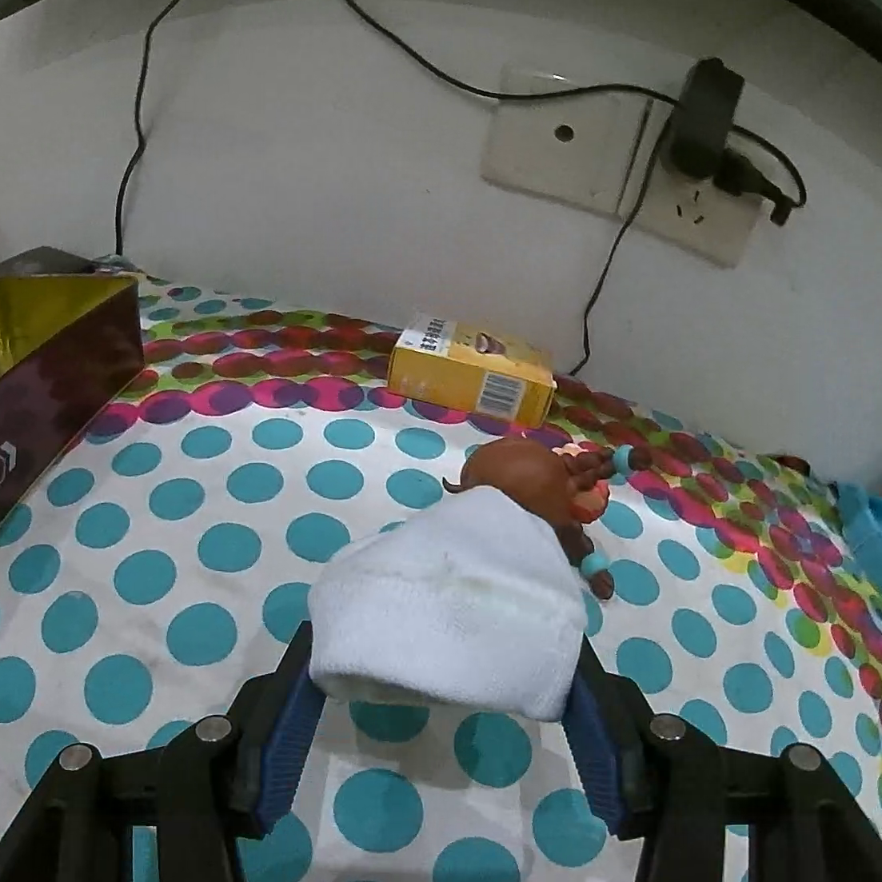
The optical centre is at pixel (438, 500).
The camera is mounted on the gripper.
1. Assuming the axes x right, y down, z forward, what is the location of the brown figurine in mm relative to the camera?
31, -11, 170
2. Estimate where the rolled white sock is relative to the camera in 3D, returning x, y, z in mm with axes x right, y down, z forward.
2, 20, 90
